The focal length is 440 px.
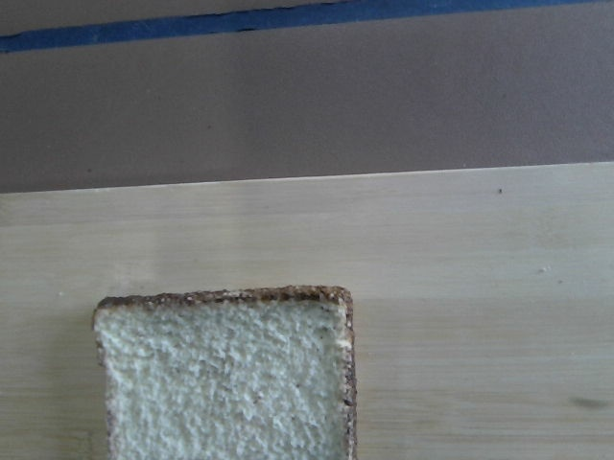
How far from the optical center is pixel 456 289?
0.187 metres

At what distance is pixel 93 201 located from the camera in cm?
20.5

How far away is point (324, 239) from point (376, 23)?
105mm

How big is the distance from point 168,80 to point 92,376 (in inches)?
5.66

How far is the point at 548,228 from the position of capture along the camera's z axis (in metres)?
0.185

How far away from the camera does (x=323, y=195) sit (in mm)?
195

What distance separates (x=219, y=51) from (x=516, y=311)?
18.0 cm

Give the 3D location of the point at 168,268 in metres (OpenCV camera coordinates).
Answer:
(-0.063, 0.018, 0.200)

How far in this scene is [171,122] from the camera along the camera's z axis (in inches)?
8.54

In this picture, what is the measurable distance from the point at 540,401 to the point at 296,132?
0.158 m

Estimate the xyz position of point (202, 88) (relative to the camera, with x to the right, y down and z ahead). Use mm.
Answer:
(-51, -68, 216)

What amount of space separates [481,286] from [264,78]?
0.137 metres

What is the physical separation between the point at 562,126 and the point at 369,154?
87 millimetres

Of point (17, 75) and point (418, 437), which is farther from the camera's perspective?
point (17, 75)

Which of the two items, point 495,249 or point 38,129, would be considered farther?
point 38,129

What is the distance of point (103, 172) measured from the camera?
22.0 cm

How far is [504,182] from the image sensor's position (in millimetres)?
188

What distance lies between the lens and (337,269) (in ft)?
0.632

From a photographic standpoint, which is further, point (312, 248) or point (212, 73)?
point (212, 73)

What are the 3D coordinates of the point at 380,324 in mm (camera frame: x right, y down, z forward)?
(31, 41, 190)

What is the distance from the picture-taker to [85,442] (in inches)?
7.91
